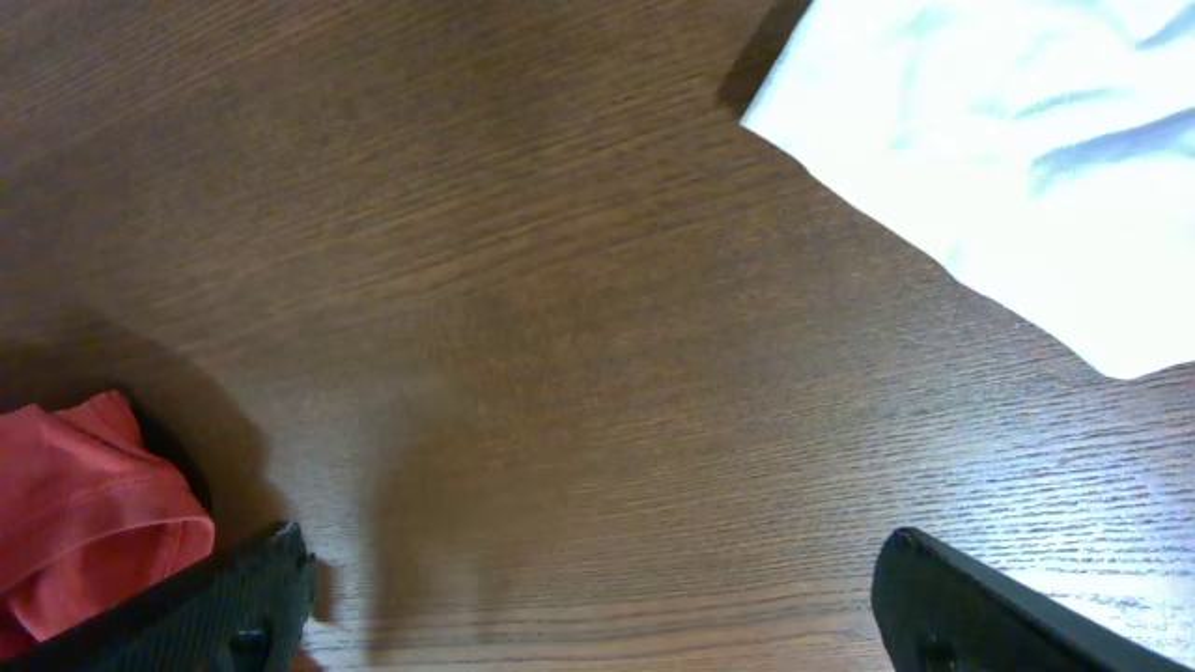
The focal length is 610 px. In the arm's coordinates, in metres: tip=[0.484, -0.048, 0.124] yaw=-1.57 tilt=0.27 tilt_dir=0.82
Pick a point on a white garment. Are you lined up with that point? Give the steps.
White garment: pixel (990, 118)
Where the gripper would land: (666, 345)
Offset right in the image ≈ 0.091 m
Offset up in the image ≈ 0.076 m
Image right, in the arm's axes = (cos(yaw), sin(yaw)) = (cos(-1.57), sin(-1.57)) = (0.001, -1.000)
Image up, in the arm's axes = (-sin(yaw), cos(yaw)) = (1.000, 0.001)
Move = offset right × image right + offset up × image up = 0.091 × (0.001, -1.000) + 0.076 × (1.000, 0.001) = (0.076, -0.091) m
New position = tip + move = (0.484, -0.048) + (0.076, -0.091) = (0.560, -0.139) m
Distance to move = √(0.076² + (-0.091)²) = 0.119 m
Lined up (within 0.02 m)? 0.119 ≥ 0.02, so no
